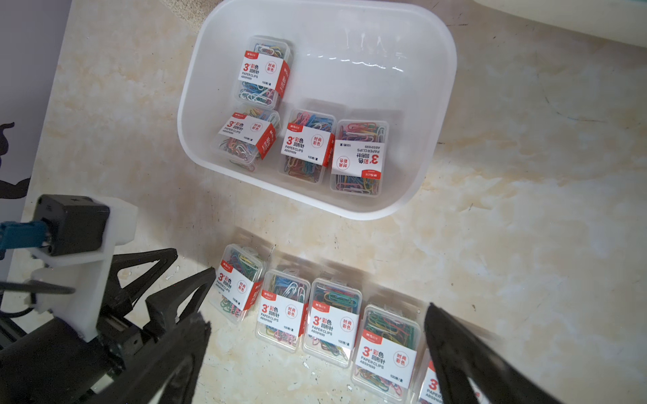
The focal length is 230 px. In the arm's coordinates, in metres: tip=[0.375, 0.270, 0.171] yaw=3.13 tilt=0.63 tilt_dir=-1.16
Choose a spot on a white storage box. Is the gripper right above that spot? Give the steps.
White storage box: at (367, 80)
Spot straight below the gripper: (360, 262)
Error right in the image ≈ 0.011 m
Error up in the image ≈ 0.186 m
Image right, in the arm's axes = (cos(yaw), sin(yaw)) = (cos(3.13), sin(3.13)) = (-1.000, 0.012)
Image up, in the arm's axes = (-sin(yaw), cos(yaw)) = (-0.012, -1.000)
Move = error right × image right + error up × image up = 0.011 × (-1.000, 0.012) + 0.186 × (-0.012, -1.000) = (-0.013, -0.186) m
Goal = tip + move = (0.375, 0.270) + (-0.013, -0.186) = (0.362, 0.084) m
Distance to move = √((-0.013)² + (-0.186)²) = 0.186 m
Lined up (within 0.02 m)? 0.186 ≥ 0.02, so no
